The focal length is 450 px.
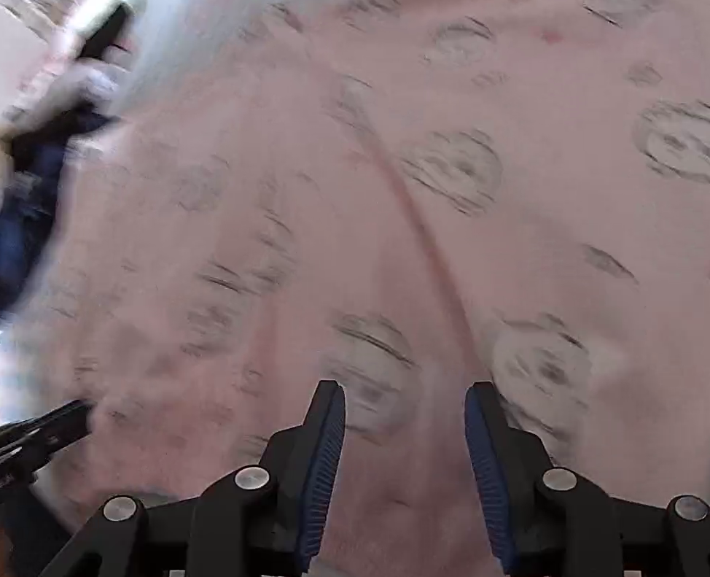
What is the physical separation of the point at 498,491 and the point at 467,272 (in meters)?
0.09

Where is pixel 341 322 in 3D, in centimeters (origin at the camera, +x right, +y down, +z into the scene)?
(-0.5, 1.3, 17.4)

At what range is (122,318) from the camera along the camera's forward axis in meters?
0.25

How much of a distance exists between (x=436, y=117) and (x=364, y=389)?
124 millimetres

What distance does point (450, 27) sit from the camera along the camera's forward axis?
226mm

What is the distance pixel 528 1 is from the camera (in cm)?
21.0

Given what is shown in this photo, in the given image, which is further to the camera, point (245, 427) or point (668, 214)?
point (245, 427)

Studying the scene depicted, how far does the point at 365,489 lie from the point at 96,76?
0.66 meters

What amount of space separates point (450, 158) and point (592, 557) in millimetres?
157

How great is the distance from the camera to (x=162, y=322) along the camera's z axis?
22.8 centimetres

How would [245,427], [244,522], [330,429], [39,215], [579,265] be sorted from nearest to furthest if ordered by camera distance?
[244,522] → [330,429] → [579,265] → [245,427] → [39,215]

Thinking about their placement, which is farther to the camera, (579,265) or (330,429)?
(579,265)

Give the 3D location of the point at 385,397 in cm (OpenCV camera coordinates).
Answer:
(1.1, 3.8, 15.5)

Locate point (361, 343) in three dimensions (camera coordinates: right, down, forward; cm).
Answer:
(0.2, 2.0, 16.7)

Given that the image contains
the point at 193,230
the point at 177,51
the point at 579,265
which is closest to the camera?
the point at 579,265

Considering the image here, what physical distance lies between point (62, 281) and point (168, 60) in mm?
296

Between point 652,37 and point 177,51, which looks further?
point 177,51

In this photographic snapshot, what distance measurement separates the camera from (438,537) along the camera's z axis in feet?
0.42

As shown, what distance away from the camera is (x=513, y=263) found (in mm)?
145

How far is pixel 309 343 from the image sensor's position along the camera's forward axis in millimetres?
178

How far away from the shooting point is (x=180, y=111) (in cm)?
35.1

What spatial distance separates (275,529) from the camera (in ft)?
0.24

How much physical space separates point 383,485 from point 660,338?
0.10m
